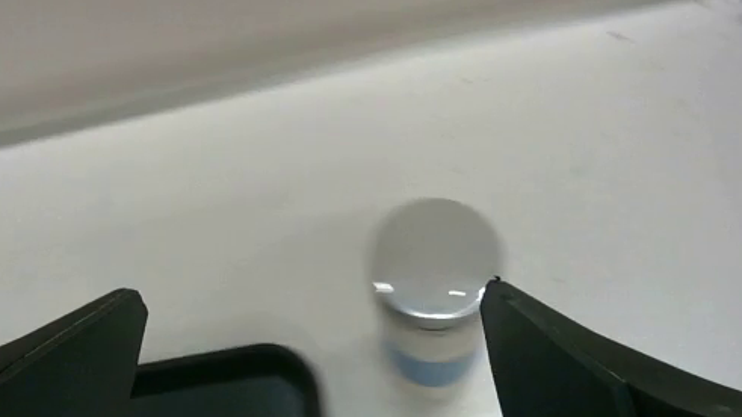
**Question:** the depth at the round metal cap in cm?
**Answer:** Somewhere near 25.7 cm.

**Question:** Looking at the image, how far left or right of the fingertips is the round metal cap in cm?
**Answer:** Just about 5.2 cm right.

